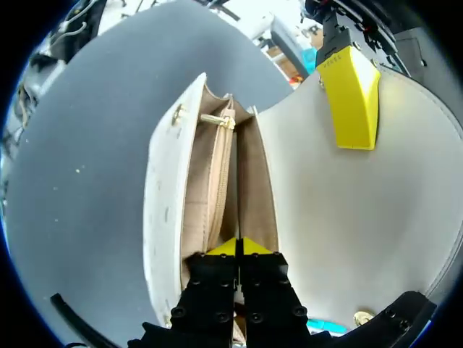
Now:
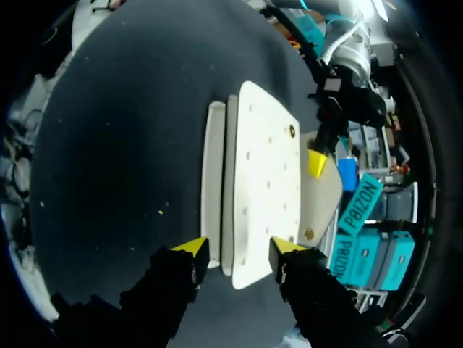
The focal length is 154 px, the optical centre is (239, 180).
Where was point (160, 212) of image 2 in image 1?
[78, 171]
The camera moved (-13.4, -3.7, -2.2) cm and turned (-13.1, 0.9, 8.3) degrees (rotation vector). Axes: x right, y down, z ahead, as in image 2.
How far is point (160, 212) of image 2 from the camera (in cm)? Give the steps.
In image 1: (78, 171)
Lens distortion: too large to triangulate
Estimated depth ≈ 13.0 cm
